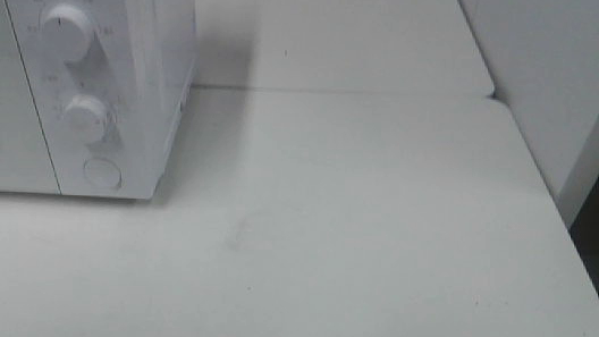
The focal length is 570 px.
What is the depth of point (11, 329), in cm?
46.0
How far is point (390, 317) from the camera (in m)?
0.462
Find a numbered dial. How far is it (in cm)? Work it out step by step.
Position in the image: (68, 28)
Edges: (46, 9), (88, 50)
Size in pixels = sqrt((88 - 46)^2 + (50 - 9)^2) = 59 px
Actual size ≈ 4.4 cm
Depth = focal length * actual size / size in pixels = 570 * 4.4 / 59 = 42.5 cm
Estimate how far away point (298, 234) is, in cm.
53.5
